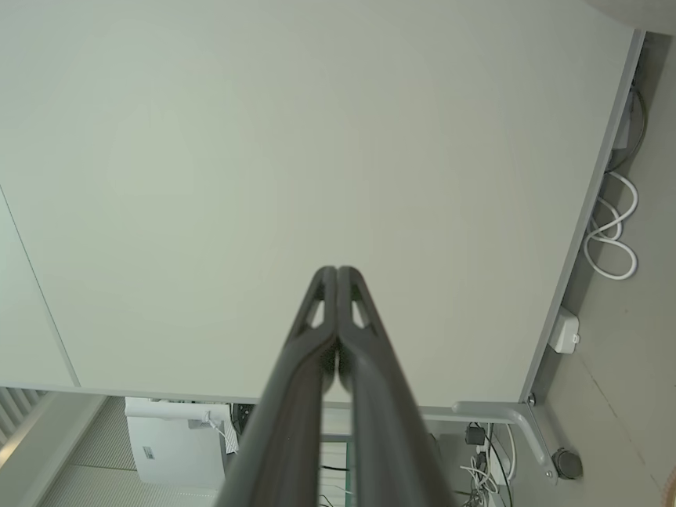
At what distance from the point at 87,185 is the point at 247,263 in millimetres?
345

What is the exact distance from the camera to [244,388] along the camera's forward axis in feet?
3.294

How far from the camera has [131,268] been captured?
84.0 cm

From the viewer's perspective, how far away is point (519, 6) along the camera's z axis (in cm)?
58.4

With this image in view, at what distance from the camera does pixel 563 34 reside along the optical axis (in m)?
0.598

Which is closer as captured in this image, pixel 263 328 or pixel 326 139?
pixel 326 139

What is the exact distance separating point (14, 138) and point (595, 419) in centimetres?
129.6

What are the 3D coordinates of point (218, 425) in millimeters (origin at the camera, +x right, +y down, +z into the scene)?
(-363, 523, 1149)

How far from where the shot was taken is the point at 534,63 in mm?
619

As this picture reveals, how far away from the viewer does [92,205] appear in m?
0.772

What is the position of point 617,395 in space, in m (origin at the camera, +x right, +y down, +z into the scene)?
(0.545, 0.277, 0.725)

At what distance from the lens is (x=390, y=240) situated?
30.87 inches

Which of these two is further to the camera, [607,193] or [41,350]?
[41,350]

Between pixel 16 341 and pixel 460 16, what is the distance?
48.86 inches

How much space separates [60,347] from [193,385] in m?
0.349

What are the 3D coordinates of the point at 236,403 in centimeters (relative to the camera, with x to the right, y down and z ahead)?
(-28.8, 42.6, 107.7)

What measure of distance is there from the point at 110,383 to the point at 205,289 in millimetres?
445

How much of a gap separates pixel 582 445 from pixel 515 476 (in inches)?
17.63

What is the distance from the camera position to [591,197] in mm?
722

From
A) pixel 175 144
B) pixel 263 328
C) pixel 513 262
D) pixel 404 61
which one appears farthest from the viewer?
pixel 263 328

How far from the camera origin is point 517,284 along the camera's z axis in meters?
0.822

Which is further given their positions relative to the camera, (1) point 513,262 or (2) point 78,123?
(1) point 513,262

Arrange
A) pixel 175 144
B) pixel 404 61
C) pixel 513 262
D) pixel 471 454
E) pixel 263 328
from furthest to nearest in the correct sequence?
1. pixel 471 454
2. pixel 263 328
3. pixel 513 262
4. pixel 175 144
5. pixel 404 61
